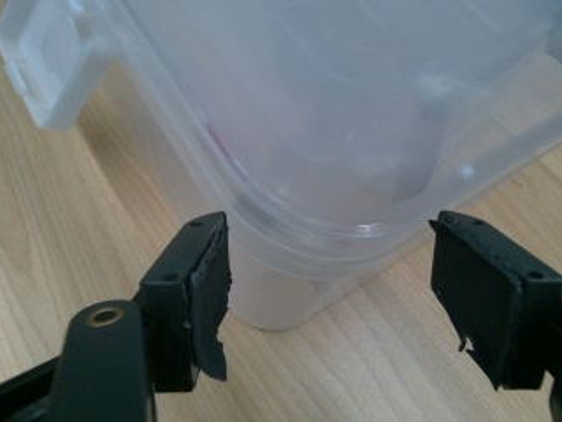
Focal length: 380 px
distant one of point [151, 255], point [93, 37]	point [151, 255]
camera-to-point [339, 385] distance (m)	0.18
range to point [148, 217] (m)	0.21
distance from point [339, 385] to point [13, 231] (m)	0.18
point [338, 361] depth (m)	0.19
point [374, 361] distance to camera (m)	0.19
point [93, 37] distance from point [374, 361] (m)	0.19
